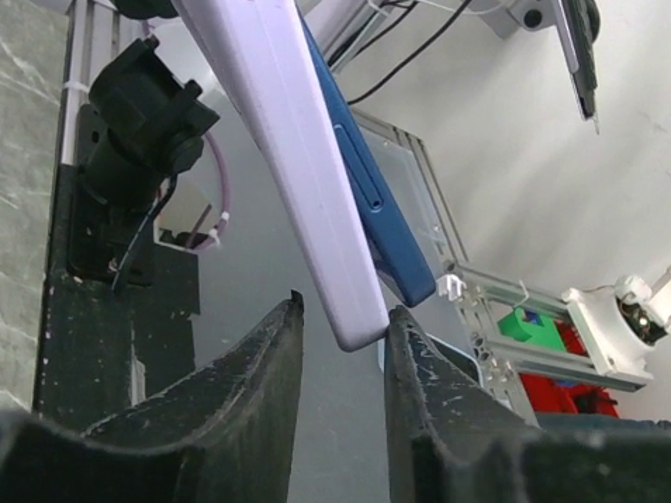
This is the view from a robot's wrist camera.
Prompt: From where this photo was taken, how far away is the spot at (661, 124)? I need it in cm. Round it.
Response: 144 cm, roughly.

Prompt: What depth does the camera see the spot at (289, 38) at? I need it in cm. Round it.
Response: Estimated at 9 cm.

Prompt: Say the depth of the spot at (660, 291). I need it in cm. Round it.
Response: About 91 cm.

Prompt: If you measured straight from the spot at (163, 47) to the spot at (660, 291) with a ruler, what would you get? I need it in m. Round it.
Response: Roughly 0.81 m in a straight line.

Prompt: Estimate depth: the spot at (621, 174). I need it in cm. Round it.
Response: Close to 158 cm.

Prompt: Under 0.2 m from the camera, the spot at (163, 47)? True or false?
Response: false

